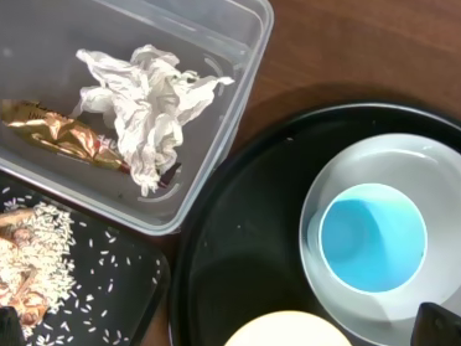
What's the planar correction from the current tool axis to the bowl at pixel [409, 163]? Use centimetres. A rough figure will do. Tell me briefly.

Shift 18 cm to the right and 8 cm down.

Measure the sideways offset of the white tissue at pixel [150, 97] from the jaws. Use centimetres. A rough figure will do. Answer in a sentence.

Relative to the jaws, the side-to-side position of the white tissue at pixel [150, 97] is 6 cm to the left.

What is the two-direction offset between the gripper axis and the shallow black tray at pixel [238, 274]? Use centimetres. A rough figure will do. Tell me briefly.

Move 1 cm to the right and 16 cm down.

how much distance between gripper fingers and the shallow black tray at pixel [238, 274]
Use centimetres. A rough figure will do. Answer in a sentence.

The shallow black tray at pixel [238, 274] is located 27 cm from the end effector's fingertips.

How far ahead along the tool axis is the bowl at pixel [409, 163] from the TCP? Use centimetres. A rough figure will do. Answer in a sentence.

Measured along the approach axis, the fingertips are short of the bowl at pixel [409, 163] by 28 cm.

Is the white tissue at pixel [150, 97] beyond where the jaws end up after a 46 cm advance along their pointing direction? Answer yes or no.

no

